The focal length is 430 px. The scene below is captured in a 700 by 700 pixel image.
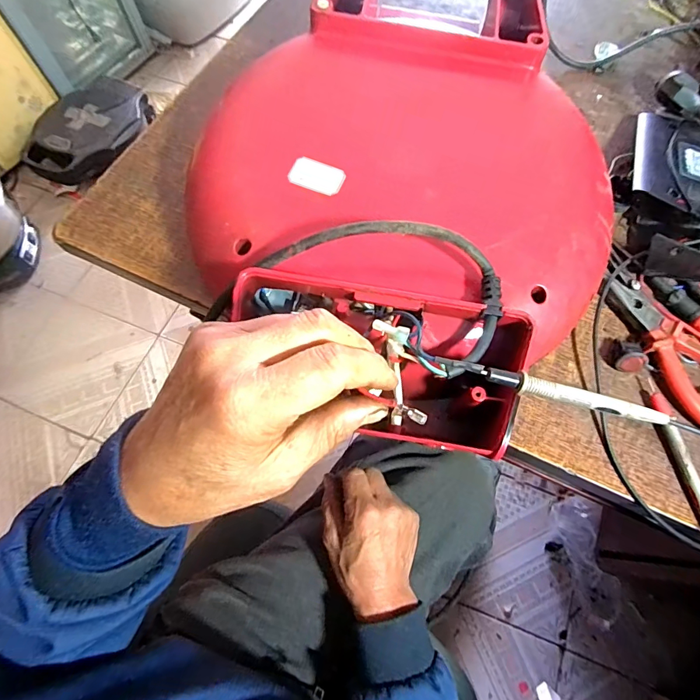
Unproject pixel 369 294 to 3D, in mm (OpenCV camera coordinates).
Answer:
(12, -34, 256)

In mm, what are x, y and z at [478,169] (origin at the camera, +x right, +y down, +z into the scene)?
(97, -137, 312)

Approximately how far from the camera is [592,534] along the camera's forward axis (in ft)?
3.047

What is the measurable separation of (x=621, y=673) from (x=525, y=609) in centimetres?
22.3

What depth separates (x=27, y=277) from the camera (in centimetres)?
129.9

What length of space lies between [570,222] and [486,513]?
32.9 cm

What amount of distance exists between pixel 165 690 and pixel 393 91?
1.503 feet

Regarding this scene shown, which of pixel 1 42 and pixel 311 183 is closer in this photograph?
pixel 311 183

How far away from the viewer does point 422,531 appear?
0.450m

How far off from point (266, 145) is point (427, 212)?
12.6 centimetres

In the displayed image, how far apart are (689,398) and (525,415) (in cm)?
12.2

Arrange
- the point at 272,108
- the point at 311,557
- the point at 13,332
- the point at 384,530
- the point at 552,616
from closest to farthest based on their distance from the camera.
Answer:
the point at 272,108 < the point at 384,530 < the point at 311,557 < the point at 552,616 < the point at 13,332

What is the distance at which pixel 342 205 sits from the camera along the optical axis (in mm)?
291

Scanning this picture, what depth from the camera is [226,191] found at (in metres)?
0.296

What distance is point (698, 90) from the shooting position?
39.5 centimetres

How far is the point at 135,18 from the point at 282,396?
78.27 inches

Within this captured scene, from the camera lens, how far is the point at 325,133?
0.317 m

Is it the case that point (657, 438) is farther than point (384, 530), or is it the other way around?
point (384, 530)

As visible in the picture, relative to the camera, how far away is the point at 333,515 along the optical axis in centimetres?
42.6

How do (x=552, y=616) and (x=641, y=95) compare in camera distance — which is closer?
(x=641, y=95)

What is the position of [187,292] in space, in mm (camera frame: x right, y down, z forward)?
(-128, -47, 349)

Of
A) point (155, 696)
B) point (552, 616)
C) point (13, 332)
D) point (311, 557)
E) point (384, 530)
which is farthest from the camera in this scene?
point (13, 332)

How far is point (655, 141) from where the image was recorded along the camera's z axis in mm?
372
